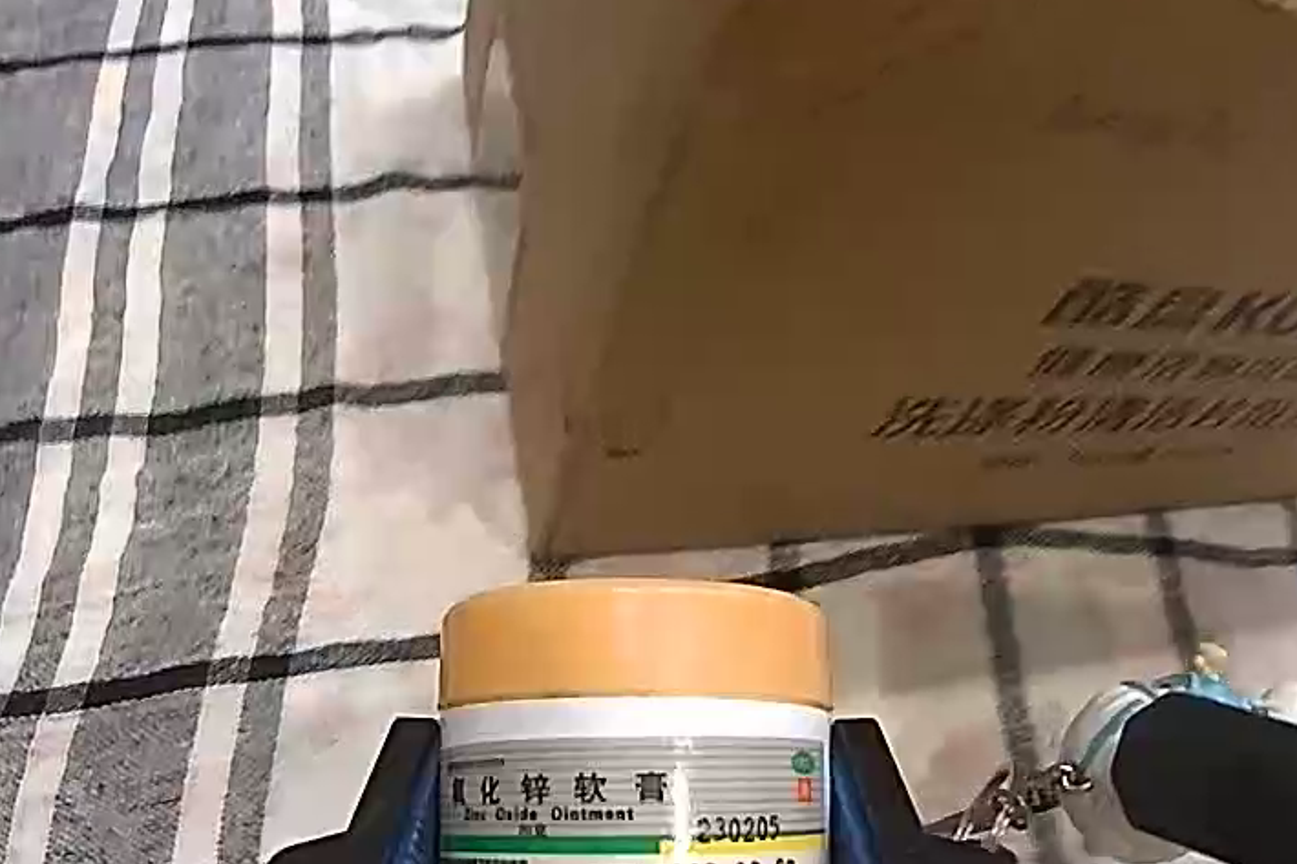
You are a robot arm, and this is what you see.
On the image's horizontal axis, does the cardboard box at x=1025, y=105 fall left or right of the jar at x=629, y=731?
right
Going by the photo, to move the orange lid to where the cardboard box at x=1025, y=105 is, would you go right or left?
right
With the cardboard box at x=1025, y=105 as the fixed target, is the jar moved down or up in the image?
up
Determine whether the orange lid is down or up from the cardboard box at x=1025, y=105 in the image.
down
